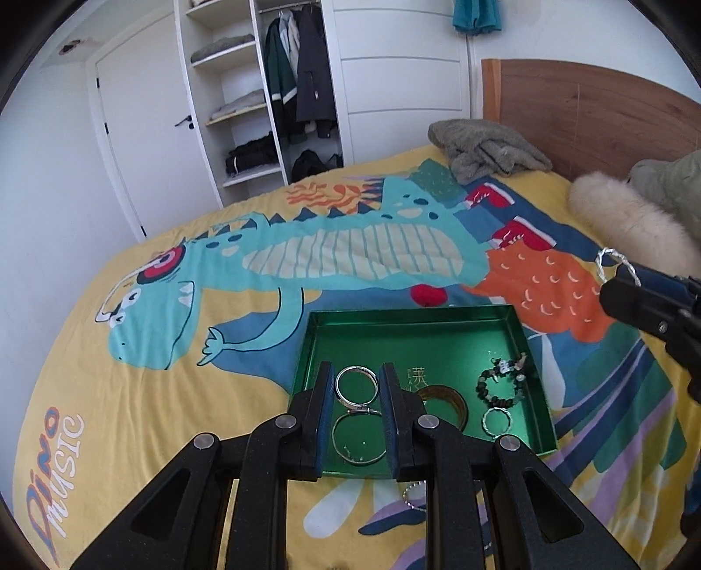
(1) Tell me how far into the scene the spot at (501, 333) sits, measured from the camera.
Solution: 0.352m
(2) Distance, the spot at (304, 100) to the spot at (236, 294)?
Solution: 1.109m
(3) Give the range difference of the spot at (304, 100) relative to the spot at (540, 170).
Solution: 0.483m
(4) Which is at less depth: the spot at (235, 90) or the spot at (332, 210)?
Solution: The spot at (332, 210)
(5) How far from the camera would you say the spot at (517, 427) is?
Solution: 0.253m
(6) How far does the spot at (236, 294) lie from the point of view of this shot?
Solution: 0.488m
(7) What distance is there between the spot at (540, 170) and the spot at (517, 427)?
Solution: 0.676m
